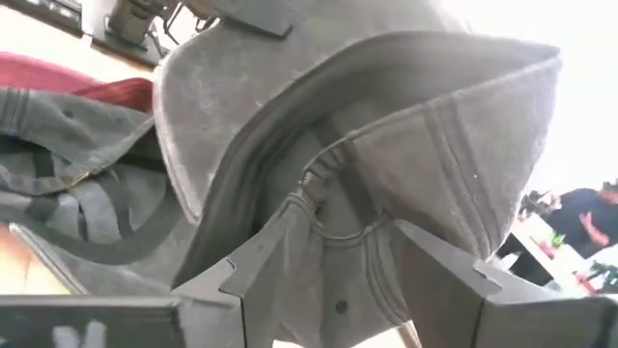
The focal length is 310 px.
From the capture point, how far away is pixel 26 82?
27.5 centimetres

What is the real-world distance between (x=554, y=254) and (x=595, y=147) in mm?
1036

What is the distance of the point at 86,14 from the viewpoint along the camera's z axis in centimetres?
48.2

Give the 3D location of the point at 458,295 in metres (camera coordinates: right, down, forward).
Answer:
(0.032, 0.025, 0.066)

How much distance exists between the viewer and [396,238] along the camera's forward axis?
100 millimetres

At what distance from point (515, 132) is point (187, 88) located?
16.4 cm

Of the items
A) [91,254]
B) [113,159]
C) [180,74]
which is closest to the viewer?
[180,74]

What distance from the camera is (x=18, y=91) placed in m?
0.260

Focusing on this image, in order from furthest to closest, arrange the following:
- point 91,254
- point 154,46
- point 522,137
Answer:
point 154,46
point 91,254
point 522,137

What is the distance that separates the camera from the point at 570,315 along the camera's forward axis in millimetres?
41

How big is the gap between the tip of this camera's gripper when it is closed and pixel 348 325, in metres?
0.035

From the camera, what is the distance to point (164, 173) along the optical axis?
35.1 centimetres

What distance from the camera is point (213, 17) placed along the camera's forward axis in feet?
0.685

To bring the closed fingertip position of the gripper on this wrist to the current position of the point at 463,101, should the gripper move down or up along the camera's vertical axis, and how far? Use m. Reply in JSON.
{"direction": "up", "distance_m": 0.040}

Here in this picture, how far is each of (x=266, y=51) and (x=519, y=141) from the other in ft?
0.476

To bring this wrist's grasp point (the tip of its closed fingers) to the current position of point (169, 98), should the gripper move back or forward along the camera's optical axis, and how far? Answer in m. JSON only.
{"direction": "forward", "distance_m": 0.068}

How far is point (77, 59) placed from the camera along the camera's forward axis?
0.436 metres

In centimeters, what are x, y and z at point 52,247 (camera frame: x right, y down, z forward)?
(-17.8, 5.0, 21.5)

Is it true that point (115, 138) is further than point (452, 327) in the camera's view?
Yes

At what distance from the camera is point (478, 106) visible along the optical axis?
9.3cm

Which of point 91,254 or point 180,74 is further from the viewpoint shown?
point 91,254

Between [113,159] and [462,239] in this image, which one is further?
[113,159]

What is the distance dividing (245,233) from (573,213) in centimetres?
347.4

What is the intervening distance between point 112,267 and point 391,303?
243mm

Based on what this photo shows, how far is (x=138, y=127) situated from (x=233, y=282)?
308mm

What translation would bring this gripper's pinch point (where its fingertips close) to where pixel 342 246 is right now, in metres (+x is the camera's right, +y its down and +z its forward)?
(0.001, 0.007, 0.004)

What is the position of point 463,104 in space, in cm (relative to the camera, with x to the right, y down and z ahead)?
(4.5, -2.1, 9.1)
